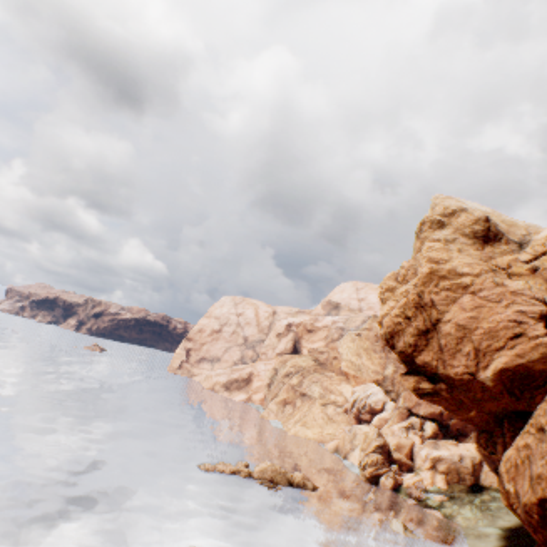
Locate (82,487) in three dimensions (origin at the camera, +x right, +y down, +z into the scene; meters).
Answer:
(-21.02, 23.62, 54.51)

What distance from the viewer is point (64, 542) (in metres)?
41.9

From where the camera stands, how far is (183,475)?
66.9 m

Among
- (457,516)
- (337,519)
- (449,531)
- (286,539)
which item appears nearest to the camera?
(286,539)

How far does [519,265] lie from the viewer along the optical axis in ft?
209

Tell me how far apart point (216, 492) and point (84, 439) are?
21.7m

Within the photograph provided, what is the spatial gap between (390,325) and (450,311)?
24.6 feet

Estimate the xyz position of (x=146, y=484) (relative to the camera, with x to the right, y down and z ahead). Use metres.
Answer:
(-15.35, 25.36, 60.45)

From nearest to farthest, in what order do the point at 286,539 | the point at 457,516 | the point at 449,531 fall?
the point at 286,539, the point at 449,531, the point at 457,516

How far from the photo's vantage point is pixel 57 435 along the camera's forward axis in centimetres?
7011

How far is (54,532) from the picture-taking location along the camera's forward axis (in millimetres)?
43028

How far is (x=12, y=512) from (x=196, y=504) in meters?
20.9

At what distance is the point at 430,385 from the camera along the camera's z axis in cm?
6117

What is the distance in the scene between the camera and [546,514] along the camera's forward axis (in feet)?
86.9

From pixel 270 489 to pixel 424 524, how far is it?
69.2ft

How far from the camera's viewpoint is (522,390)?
54462 mm

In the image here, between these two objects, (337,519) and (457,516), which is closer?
(337,519)

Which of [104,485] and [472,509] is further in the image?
[472,509]

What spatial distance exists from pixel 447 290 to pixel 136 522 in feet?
132

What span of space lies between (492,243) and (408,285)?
12.4 meters

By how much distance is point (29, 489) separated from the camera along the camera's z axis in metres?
50.4

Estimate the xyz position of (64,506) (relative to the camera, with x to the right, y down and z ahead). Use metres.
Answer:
(-20.74, 23.10, 48.70)

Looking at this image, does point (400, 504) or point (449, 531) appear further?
point (400, 504)
